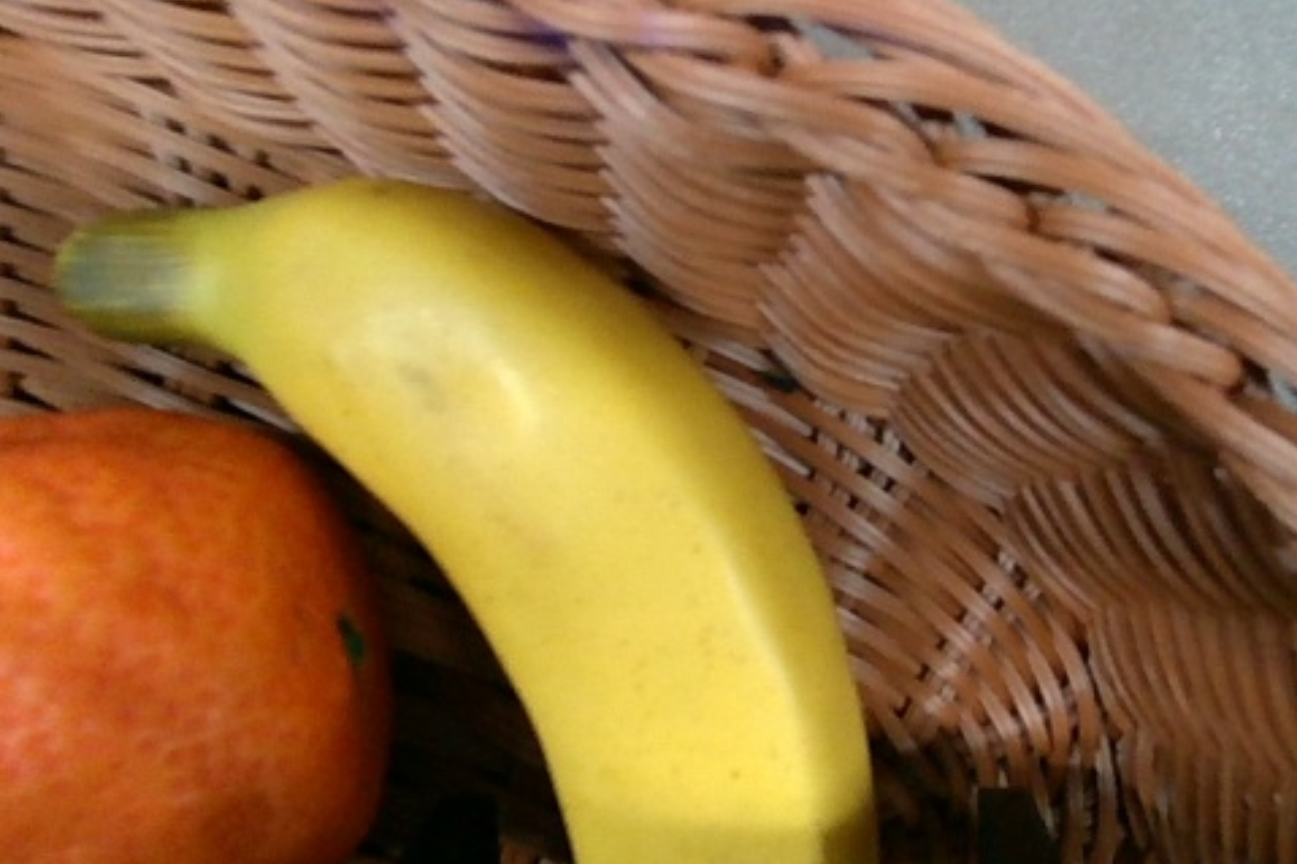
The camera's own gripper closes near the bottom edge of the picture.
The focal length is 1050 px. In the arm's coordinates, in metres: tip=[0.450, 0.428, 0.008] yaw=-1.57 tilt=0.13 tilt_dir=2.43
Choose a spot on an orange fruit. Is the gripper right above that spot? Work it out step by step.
Orange fruit: at (166, 692)
Going straight down, the gripper lands at: (739, 832)
Gap right in the image ≈ -0.048 m
Gap up in the image ≈ 0.049 m
Image right, in the arm's axes = (cos(yaw), sin(yaw)) = (cos(-1.57), sin(-1.57)) = (0.001, -1.000)
Image up, in the arm's axes = (-sin(yaw), cos(yaw)) = (1.000, 0.001)
Move = gap right × image right + gap up × image up = -0.048 × (0.001, -1.000) + 0.049 × (1.000, 0.001) = (0.049, 0.048) m
Target = tip + move = (0.450, 0.428) + (0.049, 0.048) = (0.499, 0.476) m
Length of the move = √(0.049² + 0.048²) = 0.069 m
Lined up (within 0.02 m)? 0.069 ≥ 0.02, so no
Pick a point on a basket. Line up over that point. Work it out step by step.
Basket: at (1160, 570)
Going straight down, the gripper lands at: (739, 832)
Gap right in the image ≈ 0.053 m
Gap up in the image ≈ 0.054 m
Image right, in the arm's axes = (cos(yaw), sin(yaw)) = (cos(-1.57), sin(-1.57)) = (0.001, -1.000)
Image up, in the arm's axes = (-sin(yaw), cos(yaw)) = (1.000, 0.001)
Move = gap right × image right + gap up × image up = 0.053 × (0.001, -1.000) + 0.054 × (1.000, 0.001) = (0.054, -0.053) m
Target = tip + move = (0.450, 0.428) + (0.054, -0.053) = (0.504, 0.375) m
Length of the move = √(0.054² + (-0.053)²) = 0.076 m
Lined up to begin with (within 0.02 m)? 0.076 ≥ 0.02, so no
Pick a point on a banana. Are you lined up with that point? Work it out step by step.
Banana: at (496, 391)
Going straight down, the gripper lands at: (739, 832)
Gap right in the image ≈ -0.019 m
Gap up in the image ≈ 0.076 m
Image right, in the arm's axes = (cos(yaw), sin(yaw)) = (cos(-1.57), sin(-1.57)) = (0.001, -1.000)
Image up, in the arm's axes = (-sin(yaw), cos(yaw)) = (1.000, 0.001)
Move = gap right × image right + gap up × image up = -0.019 × (0.001, -1.000) + 0.076 × (1.000, 0.001) = (0.076, 0.019) m
Target = tip + move = (0.450, 0.428) + (0.076, 0.019) = (0.526, 0.447) m
Length of the move = √(0.076² + 0.019²) = 0.078 m
Lined up (within 0.02 m)? 0.078 ≥ 0.02, so no
